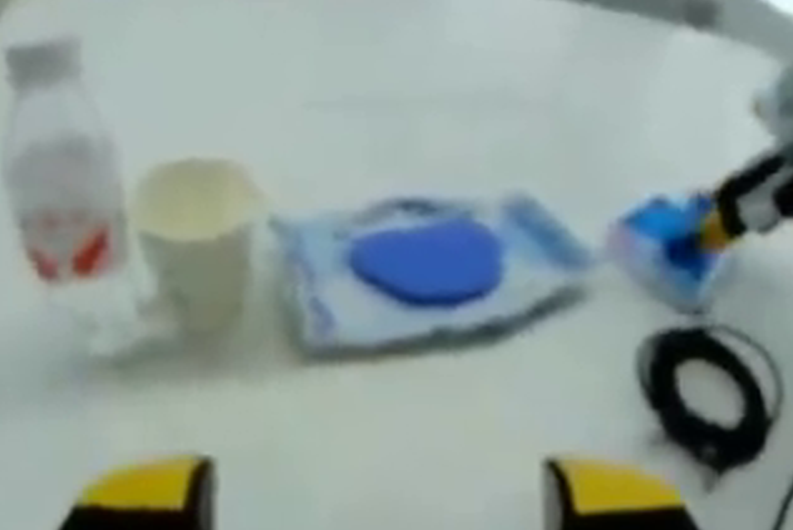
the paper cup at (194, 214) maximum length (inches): 3.7
